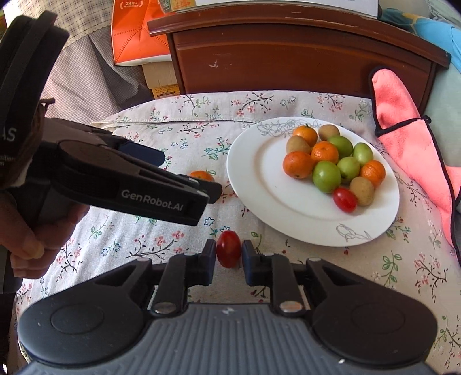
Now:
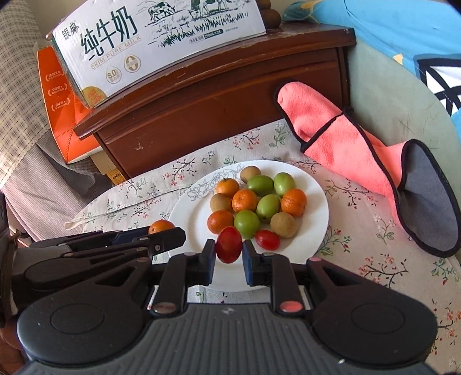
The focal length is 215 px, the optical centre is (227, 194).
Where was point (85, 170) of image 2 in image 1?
[131, 78]
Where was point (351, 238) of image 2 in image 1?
[411, 231]
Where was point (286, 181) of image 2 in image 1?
[368, 152]
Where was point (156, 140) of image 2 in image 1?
[236, 65]
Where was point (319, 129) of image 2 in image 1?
[399, 122]
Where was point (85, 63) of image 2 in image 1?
out of view
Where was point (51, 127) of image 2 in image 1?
[112, 23]
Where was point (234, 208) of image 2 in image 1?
[313, 157]
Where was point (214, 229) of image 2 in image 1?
[290, 169]
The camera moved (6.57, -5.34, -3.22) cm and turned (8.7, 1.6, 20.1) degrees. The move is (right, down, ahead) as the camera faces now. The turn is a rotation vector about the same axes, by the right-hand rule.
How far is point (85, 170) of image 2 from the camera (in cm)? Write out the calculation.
Match in image 1: (131, 78)
Lens distortion: too large to triangulate
Estimated depth ≈ 49.4 cm
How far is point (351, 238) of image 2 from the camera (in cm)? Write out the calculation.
Match in image 1: (411, 231)
Lens distortion: too large to triangulate
Estimated depth ≈ 20.4 cm
